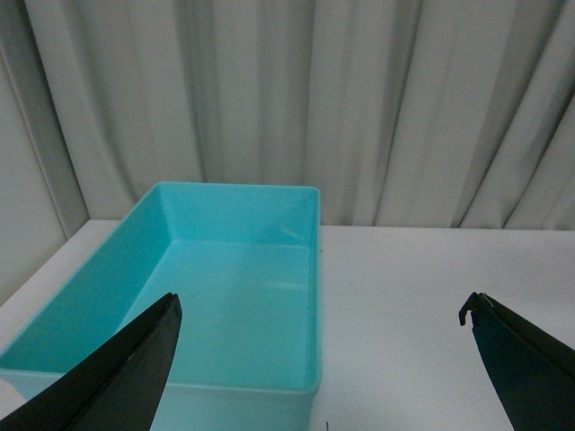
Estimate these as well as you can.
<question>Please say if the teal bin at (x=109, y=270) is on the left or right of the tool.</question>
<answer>left</answer>
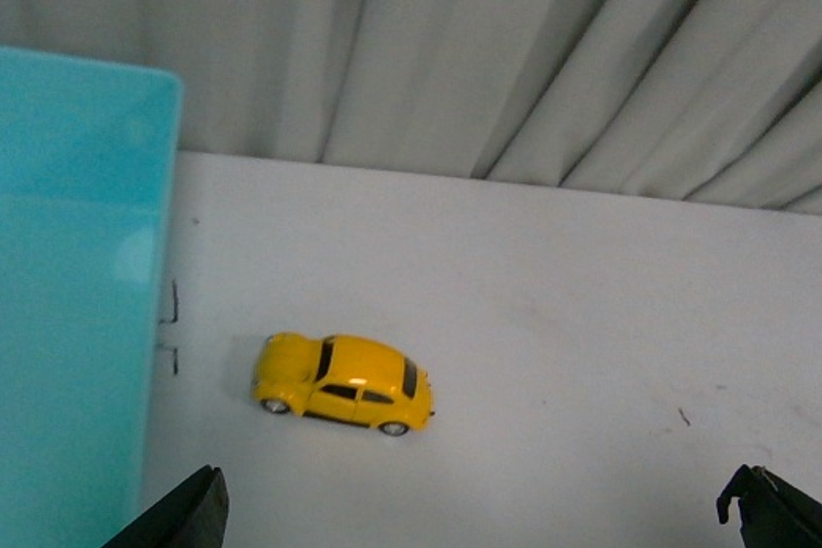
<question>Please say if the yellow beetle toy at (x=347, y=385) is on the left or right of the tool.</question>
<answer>left</answer>
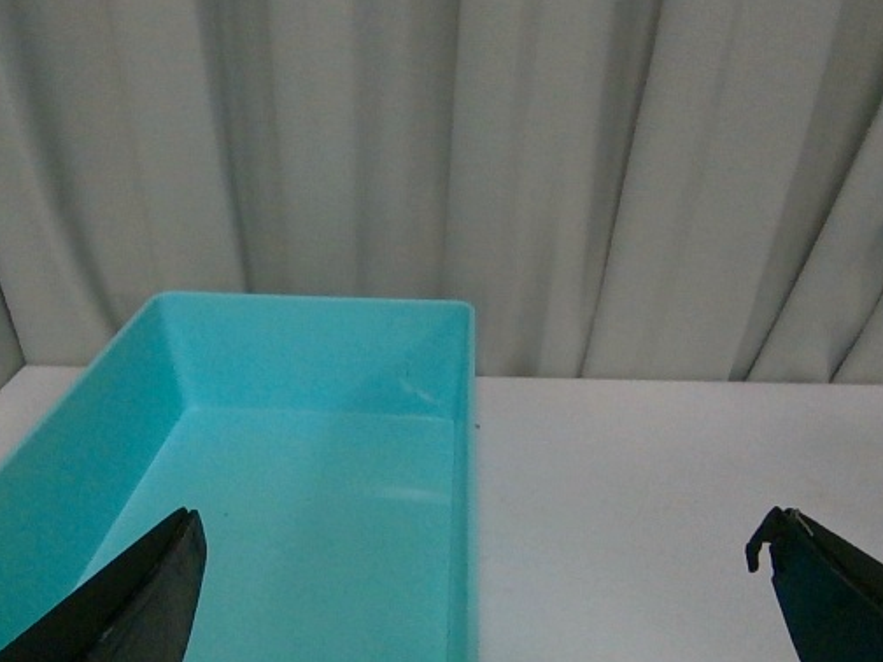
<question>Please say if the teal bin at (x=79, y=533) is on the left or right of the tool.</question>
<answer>left</answer>
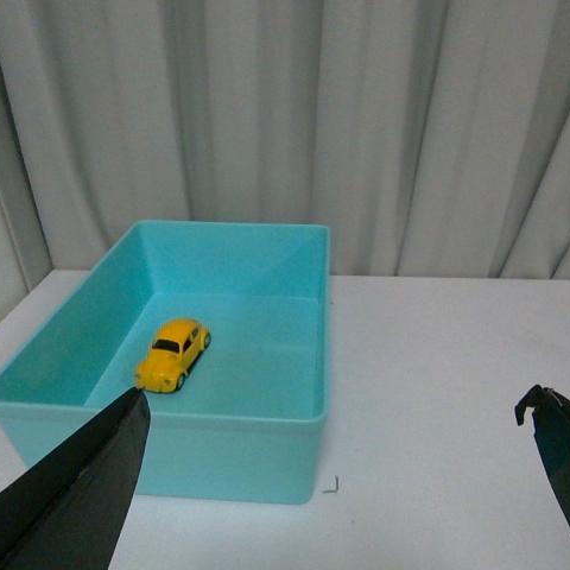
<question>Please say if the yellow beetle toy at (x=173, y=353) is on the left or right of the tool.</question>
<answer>left</answer>
